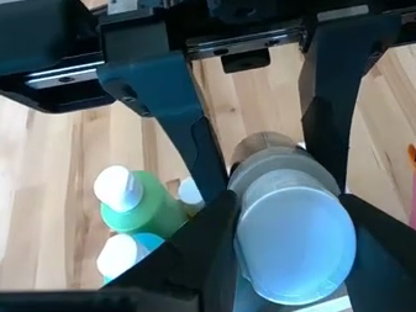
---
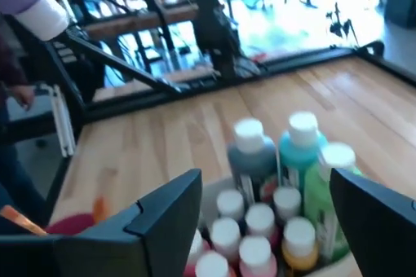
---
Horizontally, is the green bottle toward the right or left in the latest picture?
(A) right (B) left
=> A
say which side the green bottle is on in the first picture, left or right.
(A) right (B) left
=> B
